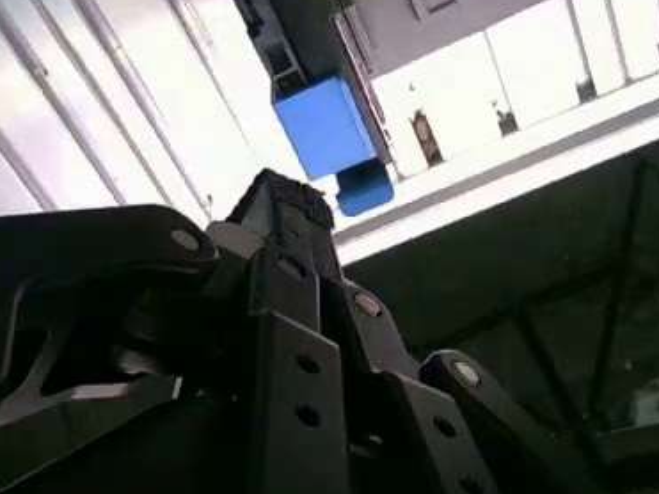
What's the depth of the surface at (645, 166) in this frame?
around 1.321 m

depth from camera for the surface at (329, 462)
around 0.081 m

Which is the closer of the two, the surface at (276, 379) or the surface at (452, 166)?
the surface at (276, 379)

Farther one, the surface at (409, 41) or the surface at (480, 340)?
the surface at (480, 340)

